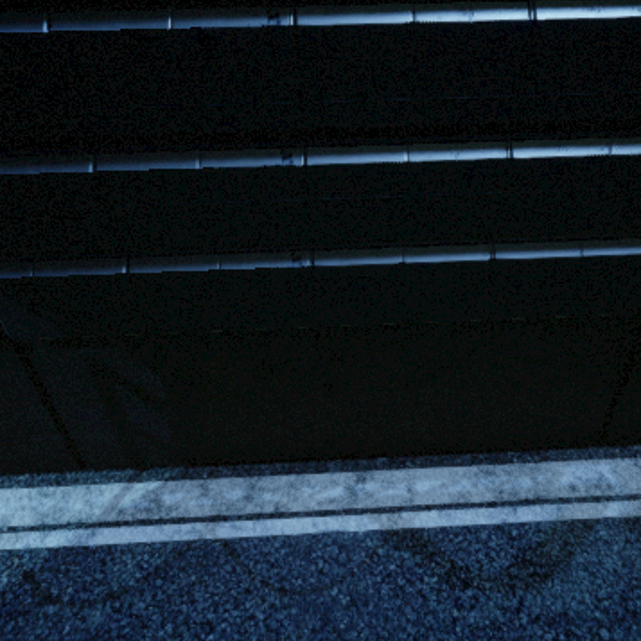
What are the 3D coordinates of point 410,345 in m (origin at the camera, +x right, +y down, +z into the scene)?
(0.90, 0.24, 5.63)

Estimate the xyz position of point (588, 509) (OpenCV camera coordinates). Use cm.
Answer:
(293, 203, 624)

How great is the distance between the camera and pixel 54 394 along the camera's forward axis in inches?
240

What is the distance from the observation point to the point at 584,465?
6.62m

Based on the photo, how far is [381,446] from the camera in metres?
6.72

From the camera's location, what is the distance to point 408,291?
16.0 ft

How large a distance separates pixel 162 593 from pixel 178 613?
10.7 inches

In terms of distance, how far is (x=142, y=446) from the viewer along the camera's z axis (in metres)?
6.68

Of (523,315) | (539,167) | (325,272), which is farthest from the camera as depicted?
(523,315)

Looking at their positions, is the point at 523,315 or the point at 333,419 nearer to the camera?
the point at 523,315

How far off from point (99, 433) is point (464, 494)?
4049mm

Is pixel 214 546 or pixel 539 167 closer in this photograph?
pixel 539 167

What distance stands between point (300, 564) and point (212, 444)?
1602mm

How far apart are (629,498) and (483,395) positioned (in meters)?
2.02

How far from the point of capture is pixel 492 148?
13.2ft

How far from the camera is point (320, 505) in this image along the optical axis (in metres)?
6.50

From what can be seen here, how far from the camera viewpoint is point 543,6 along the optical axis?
3383mm

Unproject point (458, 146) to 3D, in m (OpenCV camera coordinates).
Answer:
(1.02, -1.27, 4.04)

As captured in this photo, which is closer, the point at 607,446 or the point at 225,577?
the point at 225,577

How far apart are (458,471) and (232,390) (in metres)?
2.77

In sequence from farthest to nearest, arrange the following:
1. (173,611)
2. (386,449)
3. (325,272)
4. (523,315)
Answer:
(386,449)
(173,611)
(523,315)
(325,272)

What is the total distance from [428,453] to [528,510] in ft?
4.11

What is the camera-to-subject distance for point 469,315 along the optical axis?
507 cm
